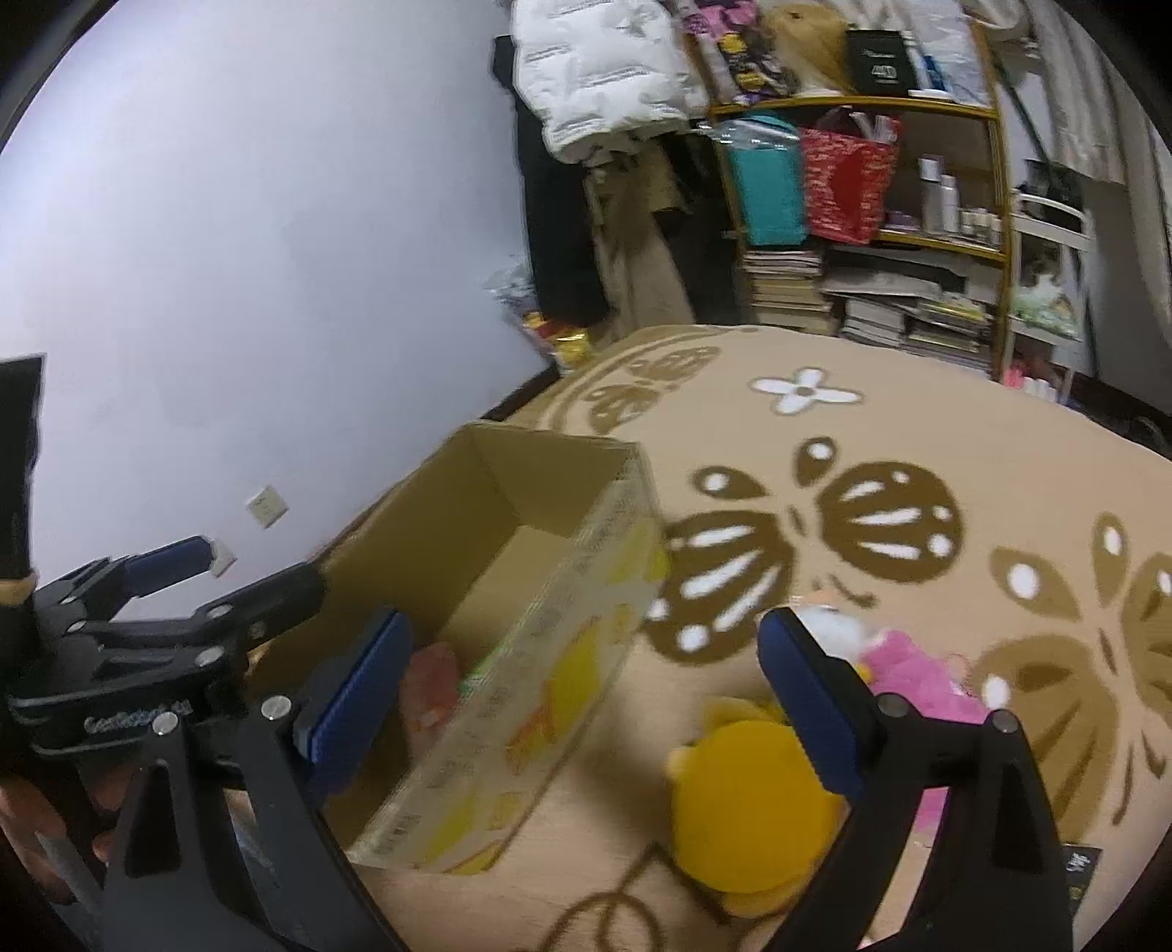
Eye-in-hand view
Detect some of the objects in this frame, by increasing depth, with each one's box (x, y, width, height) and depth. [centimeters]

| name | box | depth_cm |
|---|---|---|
| yellow plush toy | [667, 698, 178, 220] | 14.4 |
| pink plush toy | [861, 629, 128, 201] | 16.9 |
| white plush toy | [791, 593, 93, 75] | 19.0 |
| cardboard box | [251, 423, 417, 451] | 34.8 |
| red bag | [801, 108, 97, 137] | 63.9 |
| teal bag | [722, 114, 86, 132] | 71.5 |
| book stack | [841, 297, 64, 51] | 88.9 |
| book stack | [743, 250, 94, 85] | 97.2 |

